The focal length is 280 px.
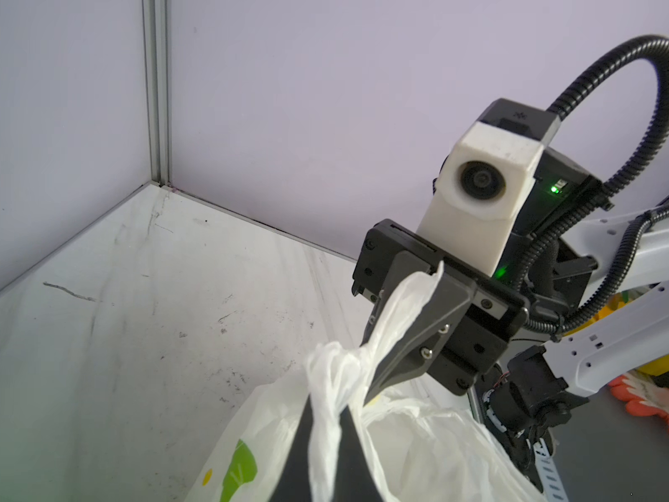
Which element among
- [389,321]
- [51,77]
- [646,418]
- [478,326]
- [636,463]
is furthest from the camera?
[646,418]

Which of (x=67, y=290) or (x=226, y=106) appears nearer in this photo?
(x=67, y=290)

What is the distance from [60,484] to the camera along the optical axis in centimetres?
26.5

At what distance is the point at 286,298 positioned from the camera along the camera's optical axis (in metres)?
0.515

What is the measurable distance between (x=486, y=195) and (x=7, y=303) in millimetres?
537

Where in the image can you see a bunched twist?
(330, 362)

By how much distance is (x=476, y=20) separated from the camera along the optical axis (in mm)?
438

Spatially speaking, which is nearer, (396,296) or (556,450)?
(396,296)

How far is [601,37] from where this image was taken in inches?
17.26

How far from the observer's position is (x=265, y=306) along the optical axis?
48.8cm

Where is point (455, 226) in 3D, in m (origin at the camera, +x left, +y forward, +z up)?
(-0.069, 0.164, 0.013)

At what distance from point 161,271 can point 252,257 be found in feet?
0.512

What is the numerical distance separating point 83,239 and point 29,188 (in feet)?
0.329

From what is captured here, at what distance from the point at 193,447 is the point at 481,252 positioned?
358 mm

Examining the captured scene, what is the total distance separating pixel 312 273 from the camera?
58.2cm

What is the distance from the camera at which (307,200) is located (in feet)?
2.126

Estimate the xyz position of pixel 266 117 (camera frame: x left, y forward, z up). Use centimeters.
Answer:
(13.5, 55.2, 24.6)

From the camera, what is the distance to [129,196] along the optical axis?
0.567 metres
